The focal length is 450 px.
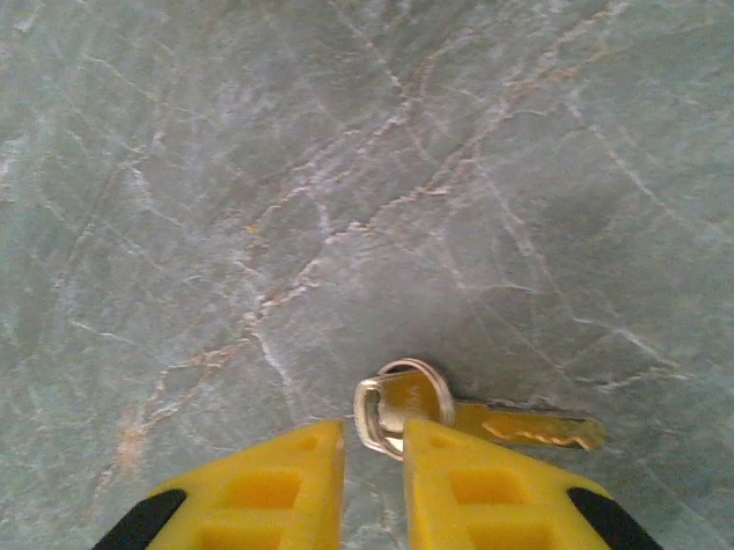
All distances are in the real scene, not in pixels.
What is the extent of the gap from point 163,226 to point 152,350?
0.037 metres

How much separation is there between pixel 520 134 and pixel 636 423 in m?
0.063

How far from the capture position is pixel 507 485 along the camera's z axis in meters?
0.071

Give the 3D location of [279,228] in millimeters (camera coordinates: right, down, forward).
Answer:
(-23, -12, 117)

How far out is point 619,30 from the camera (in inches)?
3.43

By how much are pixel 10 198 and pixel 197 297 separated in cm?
8.6

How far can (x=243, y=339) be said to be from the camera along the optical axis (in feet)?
0.404

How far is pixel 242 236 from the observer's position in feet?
0.399

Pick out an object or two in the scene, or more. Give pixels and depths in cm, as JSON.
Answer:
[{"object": "brass key", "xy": [484, 419], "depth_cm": 9.9}]

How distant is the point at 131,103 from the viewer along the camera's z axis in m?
0.134

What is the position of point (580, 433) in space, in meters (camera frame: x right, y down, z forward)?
(0.044, 0.033, 0.093)

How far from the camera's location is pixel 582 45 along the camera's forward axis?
0.090 meters

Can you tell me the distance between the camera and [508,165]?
0.096 meters

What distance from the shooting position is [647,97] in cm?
8.6

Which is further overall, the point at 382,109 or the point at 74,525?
the point at 74,525

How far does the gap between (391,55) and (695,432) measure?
0.333 feet

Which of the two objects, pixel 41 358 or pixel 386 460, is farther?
pixel 41 358

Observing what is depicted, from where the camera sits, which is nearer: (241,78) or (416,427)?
(416,427)
